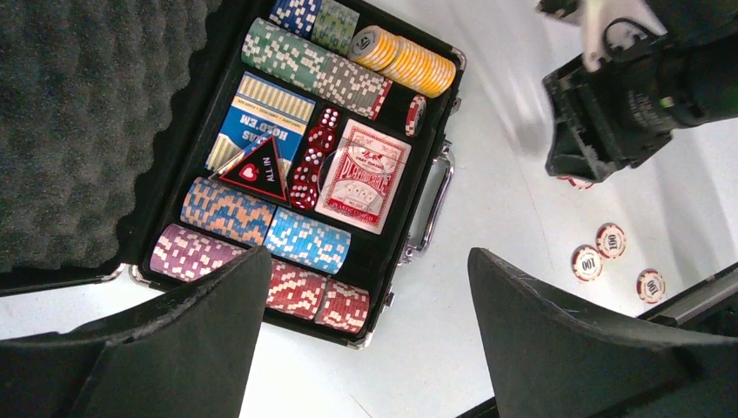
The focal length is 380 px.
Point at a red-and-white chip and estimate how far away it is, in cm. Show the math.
Location: (345, 311)
Edges: (337, 329), (351, 286)
Apparent size = √((351 − 337)² + (329 − 286)²) = 45 px
Physical size ≈ 3.8 cm
Distance = focal length × physical size / apparent size = 380 × 3.8 / 45 = 32.1 cm
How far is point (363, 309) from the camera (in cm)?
32.1
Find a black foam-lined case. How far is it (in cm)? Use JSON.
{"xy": [201, 102], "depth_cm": 30.1}
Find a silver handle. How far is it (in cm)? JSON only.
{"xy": [444, 157], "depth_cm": 36.2}
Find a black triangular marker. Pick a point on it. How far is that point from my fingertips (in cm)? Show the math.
Where the fingertips would meet: pixel (365, 254), depth ≈ 14.9 cm
Black triangular marker: pixel (254, 174), depth ≈ 31.4 cm
Ahead = object depth − fingertip depth = 31.4 − 14.9 = 16.5 cm
Right of the fingertips ≈ -9.6 cm
Down from the fingertips ≈ -4.7 cm
Total distance = √(ahead² + right² + down²) = √(16.5² + (-9.6)² + (-4.7)²) = 19.7 cm
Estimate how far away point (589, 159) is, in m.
0.31
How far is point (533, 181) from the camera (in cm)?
41.8
